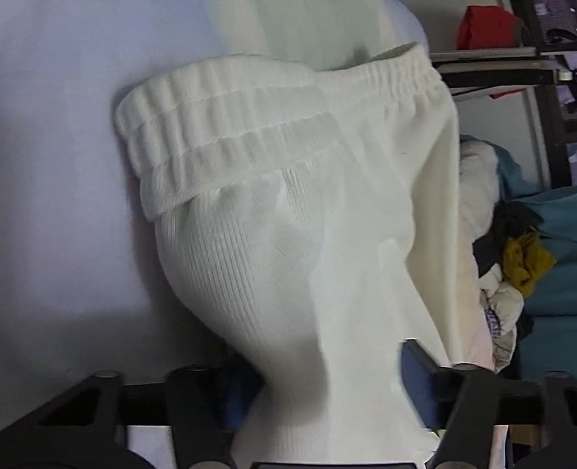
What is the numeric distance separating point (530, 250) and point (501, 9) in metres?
0.910

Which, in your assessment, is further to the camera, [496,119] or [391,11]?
[496,119]

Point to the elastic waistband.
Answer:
(273, 119)

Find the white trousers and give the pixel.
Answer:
(307, 216)

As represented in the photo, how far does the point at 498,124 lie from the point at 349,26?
4.841ft

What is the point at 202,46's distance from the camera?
183 millimetres

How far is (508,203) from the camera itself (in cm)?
139.6

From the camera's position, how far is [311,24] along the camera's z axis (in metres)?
0.295

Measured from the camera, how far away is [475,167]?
4.208 feet

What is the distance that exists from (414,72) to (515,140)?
1.501 metres

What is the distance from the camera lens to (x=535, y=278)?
1366mm

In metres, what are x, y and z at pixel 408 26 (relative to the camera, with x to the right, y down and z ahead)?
(0.167, -0.304, 0.538)

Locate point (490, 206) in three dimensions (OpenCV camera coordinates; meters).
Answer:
(0.698, -0.103, 1.337)

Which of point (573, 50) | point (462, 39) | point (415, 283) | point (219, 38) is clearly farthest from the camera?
point (462, 39)

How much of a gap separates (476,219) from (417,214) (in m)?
0.958

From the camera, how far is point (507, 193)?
57.46 inches

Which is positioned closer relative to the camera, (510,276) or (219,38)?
(219,38)

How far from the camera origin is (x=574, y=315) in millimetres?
1712

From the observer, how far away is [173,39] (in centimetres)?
16.6
